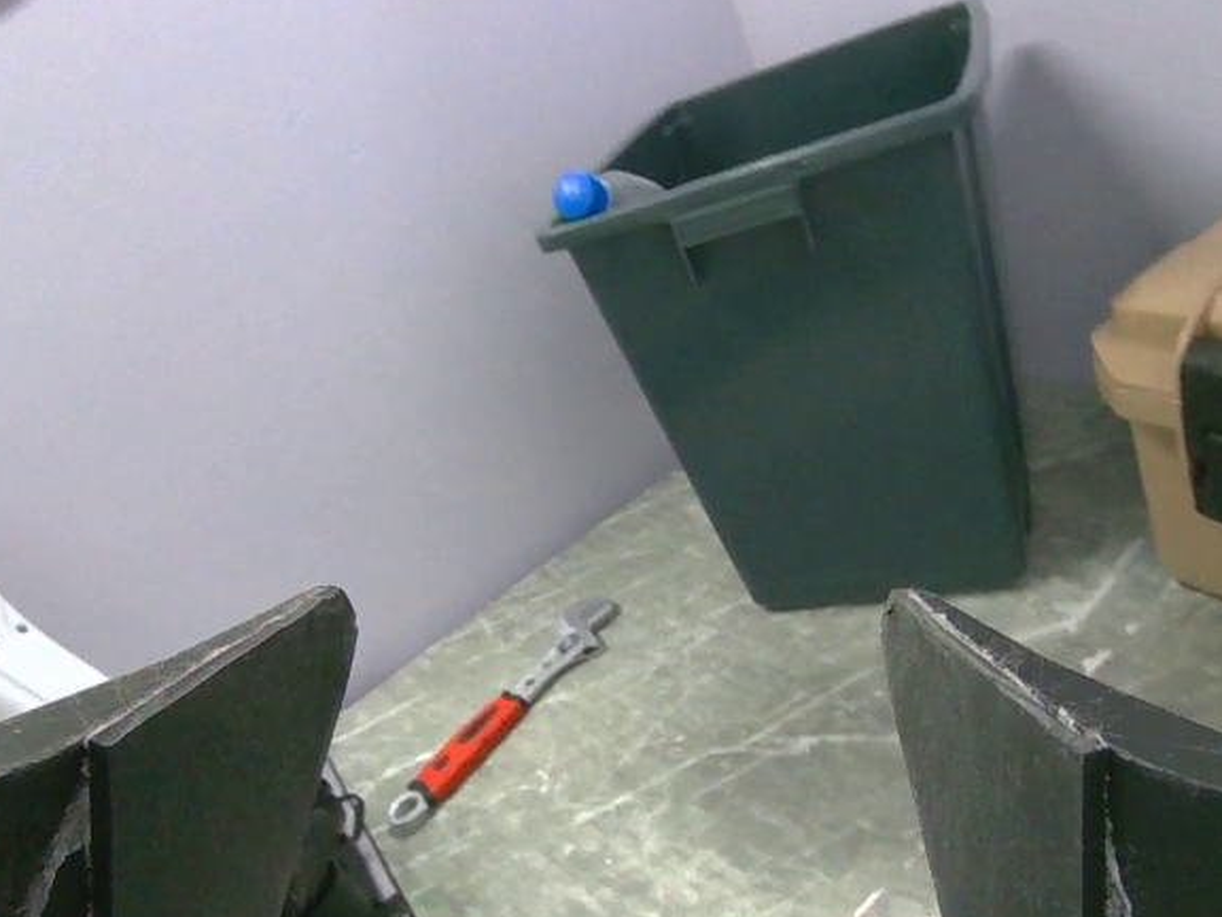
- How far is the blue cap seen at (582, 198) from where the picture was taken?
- 55.0 cm
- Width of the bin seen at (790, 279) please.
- 23.5 cm
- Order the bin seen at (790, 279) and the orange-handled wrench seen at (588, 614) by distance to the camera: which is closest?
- The bin
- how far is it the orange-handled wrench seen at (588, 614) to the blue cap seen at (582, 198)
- 38.0 cm
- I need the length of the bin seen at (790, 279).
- 43.9 cm
